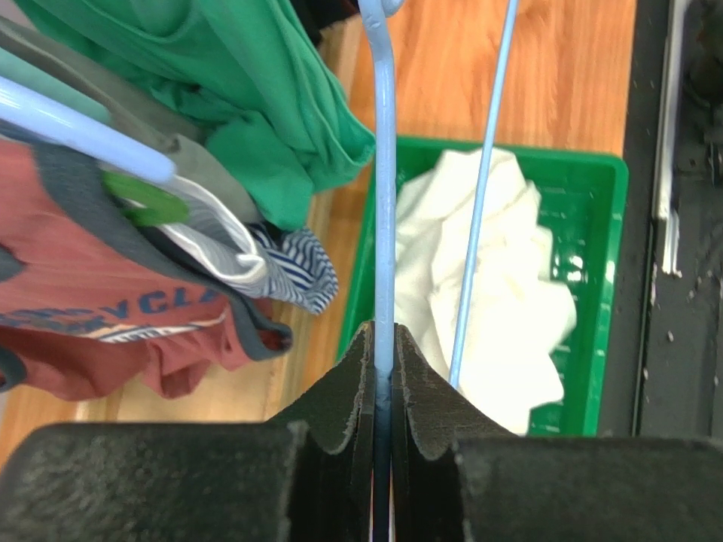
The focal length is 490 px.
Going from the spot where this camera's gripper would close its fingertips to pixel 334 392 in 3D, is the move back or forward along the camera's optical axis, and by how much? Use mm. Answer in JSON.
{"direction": "back", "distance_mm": 58}

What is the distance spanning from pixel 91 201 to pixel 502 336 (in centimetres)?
34.5

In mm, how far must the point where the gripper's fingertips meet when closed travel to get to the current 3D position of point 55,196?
114

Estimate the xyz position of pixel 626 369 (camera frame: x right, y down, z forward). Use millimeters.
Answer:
(269, 100, 479)

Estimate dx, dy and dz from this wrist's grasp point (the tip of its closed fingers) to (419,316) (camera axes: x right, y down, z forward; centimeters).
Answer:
(4.5, 2.1, 29.3)

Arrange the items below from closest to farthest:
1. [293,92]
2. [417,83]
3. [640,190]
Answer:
[293,92], [640,190], [417,83]

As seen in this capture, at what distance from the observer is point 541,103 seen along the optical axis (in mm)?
540

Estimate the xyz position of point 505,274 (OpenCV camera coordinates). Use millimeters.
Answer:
(133, 3, 443)

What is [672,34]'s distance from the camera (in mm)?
512

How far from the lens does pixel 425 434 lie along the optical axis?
0.07 metres

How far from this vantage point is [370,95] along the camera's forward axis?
591mm

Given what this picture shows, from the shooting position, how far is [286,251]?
1.702 feet

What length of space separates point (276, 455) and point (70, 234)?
0.653ft

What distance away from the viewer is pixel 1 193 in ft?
0.52

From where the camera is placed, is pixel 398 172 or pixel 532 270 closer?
pixel 532 270

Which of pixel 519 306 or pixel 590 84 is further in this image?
pixel 590 84

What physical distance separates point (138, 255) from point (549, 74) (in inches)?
19.56

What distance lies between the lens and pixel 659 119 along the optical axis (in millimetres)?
514

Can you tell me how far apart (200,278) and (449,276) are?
248mm

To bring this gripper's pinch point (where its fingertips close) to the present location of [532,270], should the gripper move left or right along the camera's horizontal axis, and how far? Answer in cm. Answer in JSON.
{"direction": "right", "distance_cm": 15.4}

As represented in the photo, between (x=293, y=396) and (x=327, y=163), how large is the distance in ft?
0.82

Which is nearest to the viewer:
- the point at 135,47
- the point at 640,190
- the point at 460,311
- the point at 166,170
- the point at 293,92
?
the point at 166,170

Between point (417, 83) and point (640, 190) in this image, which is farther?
point (417, 83)

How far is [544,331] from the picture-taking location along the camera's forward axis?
428mm

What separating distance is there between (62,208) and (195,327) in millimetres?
276

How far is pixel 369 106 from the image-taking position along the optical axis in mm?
590

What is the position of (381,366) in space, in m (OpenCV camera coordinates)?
(0.004, 0.021, 0.107)
